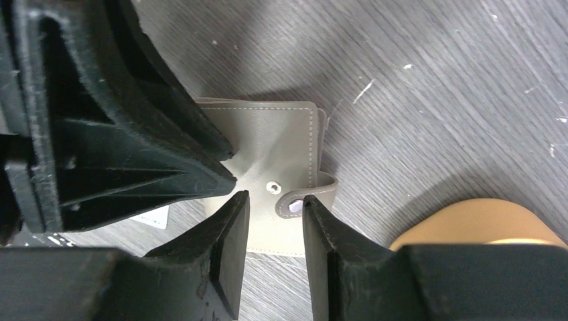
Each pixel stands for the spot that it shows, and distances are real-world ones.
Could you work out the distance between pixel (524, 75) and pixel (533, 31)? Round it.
2 cm
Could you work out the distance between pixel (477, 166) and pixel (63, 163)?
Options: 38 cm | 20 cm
20 cm
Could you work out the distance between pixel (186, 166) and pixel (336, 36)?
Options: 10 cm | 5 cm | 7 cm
10 cm
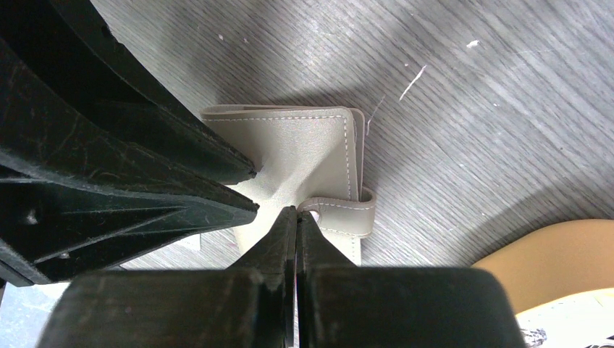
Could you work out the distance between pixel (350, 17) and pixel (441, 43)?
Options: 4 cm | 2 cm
4 cm
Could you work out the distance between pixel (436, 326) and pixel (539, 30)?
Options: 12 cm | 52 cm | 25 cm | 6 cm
12 cm
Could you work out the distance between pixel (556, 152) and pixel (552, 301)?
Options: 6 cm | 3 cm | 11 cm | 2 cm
6 cm
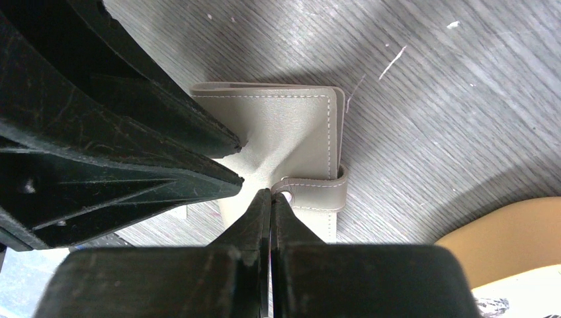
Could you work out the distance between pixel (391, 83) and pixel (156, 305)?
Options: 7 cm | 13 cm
13 cm
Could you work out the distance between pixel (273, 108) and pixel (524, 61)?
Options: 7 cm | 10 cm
10 cm
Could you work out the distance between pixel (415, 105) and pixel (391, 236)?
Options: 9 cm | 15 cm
9 cm
